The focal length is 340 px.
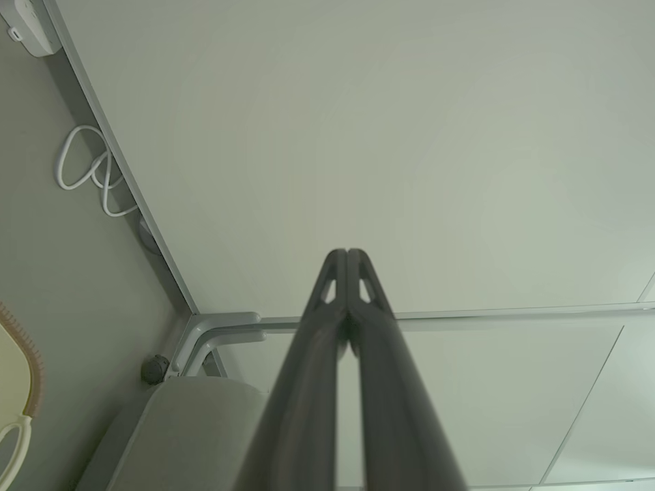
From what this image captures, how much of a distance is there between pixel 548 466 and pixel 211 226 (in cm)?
161.2

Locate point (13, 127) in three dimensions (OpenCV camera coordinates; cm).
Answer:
(-48.9, -18.4, 53.1)

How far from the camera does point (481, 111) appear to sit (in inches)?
21.77

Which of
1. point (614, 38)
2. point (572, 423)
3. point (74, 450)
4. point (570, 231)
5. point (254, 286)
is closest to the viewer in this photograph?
point (614, 38)

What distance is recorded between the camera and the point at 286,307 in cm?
89.7

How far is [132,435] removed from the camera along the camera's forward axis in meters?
0.602

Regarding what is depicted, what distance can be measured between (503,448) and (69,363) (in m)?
1.398

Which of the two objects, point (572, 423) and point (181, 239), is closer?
point (181, 239)

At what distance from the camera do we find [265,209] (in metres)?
0.712

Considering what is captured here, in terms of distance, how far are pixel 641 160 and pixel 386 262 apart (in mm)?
545

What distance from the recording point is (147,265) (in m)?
0.850

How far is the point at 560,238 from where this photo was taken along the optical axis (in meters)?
0.695

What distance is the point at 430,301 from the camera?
843mm

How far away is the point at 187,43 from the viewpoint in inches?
20.97

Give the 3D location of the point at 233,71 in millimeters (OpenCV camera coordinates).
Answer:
(-154, -287, 552)

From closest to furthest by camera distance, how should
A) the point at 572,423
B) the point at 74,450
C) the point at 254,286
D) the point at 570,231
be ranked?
1. the point at 74,450
2. the point at 570,231
3. the point at 254,286
4. the point at 572,423

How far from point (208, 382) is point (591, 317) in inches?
36.37

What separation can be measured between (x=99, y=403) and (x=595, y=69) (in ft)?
3.560

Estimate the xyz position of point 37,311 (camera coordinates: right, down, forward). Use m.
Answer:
(-0.471, 0.108, 0.567)

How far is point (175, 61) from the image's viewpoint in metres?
0.551

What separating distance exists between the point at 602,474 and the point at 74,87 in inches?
87.78

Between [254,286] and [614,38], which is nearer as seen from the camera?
[614,38]

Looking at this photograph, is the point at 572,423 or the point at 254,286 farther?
the point at 572,423
